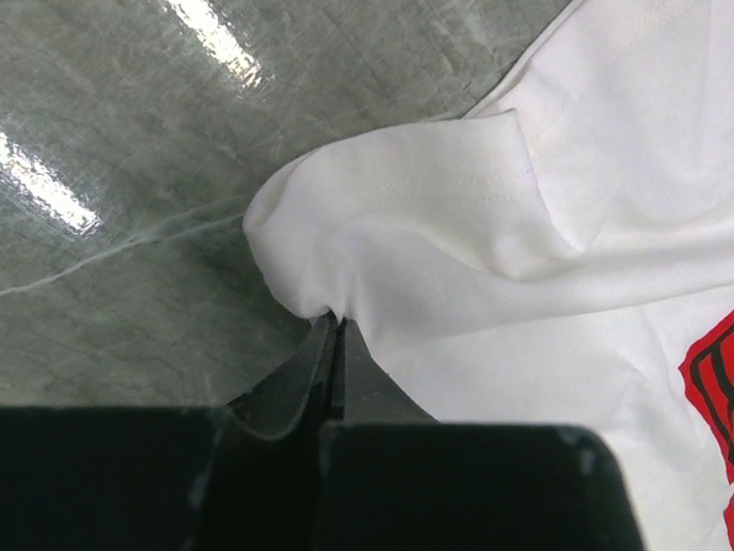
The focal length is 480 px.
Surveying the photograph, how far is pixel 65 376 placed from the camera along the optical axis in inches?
5.50

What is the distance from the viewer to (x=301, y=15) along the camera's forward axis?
0.132m

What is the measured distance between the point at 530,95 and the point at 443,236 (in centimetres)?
5.6

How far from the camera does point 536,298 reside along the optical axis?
184mm

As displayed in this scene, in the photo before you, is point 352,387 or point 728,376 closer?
point 352,387

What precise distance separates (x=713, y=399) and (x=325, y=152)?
248mm

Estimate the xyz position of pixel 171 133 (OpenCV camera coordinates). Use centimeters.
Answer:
(-5.3, -3.9, 13.0)

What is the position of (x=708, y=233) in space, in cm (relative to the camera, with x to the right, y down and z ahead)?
(14.8, -1.8, 20.9)

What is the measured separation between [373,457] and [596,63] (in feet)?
0.602

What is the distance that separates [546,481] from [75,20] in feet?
0.457

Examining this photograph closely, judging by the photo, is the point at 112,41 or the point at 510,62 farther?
the point at 510,62

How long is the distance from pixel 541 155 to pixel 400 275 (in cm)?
6.7

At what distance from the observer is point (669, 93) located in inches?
7.26

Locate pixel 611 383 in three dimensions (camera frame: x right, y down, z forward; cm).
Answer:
(10.8, 4.8, 21.4)

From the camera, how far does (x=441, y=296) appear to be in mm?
169

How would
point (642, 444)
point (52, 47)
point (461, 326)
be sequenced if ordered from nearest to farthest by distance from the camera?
point (52, 47)
point (461, 326)
point (642, 444)

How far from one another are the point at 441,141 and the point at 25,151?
0.382 ft

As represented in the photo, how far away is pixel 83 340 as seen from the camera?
13.9 cm

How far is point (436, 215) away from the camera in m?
0.161

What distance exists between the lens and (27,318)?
0.131m

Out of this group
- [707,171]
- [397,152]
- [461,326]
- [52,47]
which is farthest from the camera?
[707,171]

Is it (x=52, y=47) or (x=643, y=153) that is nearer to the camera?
(x=52, y=47)

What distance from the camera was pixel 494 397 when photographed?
19.4 cm
